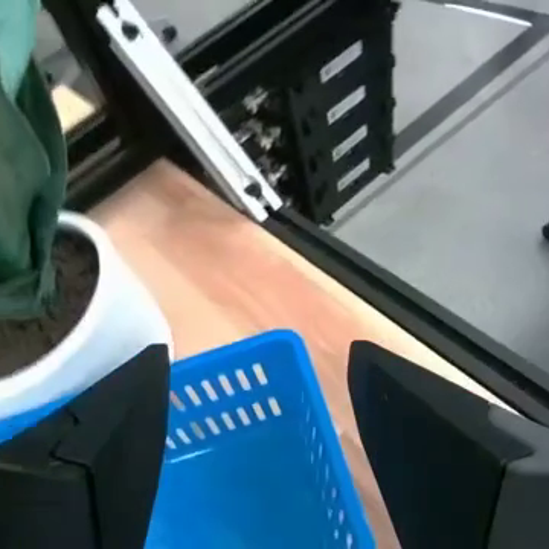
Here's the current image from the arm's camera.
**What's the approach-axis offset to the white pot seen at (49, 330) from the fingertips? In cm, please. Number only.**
9.8

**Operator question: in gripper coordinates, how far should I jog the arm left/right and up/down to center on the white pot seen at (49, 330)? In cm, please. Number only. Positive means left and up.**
+8.1, -3.9

